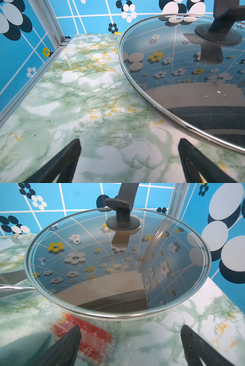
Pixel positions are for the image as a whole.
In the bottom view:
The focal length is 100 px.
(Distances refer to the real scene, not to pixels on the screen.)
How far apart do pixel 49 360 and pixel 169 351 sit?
161mm

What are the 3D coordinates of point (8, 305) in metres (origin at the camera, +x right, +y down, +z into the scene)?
(-0.213, 0.054, 0.206)

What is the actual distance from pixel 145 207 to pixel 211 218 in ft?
0.735

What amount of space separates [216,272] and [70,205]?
51.1 cm

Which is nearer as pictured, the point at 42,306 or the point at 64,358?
the point at 64,358

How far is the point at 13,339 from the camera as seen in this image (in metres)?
0.169

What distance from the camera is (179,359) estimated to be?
15.0cm

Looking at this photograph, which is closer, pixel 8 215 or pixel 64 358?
pixel 64 358

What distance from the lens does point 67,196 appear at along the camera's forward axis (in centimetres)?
34.0

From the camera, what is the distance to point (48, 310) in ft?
0.644

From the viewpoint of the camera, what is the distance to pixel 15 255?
12.13 inches

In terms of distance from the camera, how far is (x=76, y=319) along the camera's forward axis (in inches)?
7.29

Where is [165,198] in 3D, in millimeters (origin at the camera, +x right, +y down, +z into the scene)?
(169, -281, 387)

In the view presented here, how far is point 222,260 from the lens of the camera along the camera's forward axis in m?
0.269

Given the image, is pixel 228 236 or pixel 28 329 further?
pixel 228 236

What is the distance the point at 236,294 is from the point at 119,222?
331 millimetres

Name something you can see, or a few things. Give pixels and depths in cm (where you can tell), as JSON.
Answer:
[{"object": "cream-handled pan", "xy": [118, 262]}, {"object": "pale mint cloth", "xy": [15, 349], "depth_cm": 15.6}]

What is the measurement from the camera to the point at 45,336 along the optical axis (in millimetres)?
169
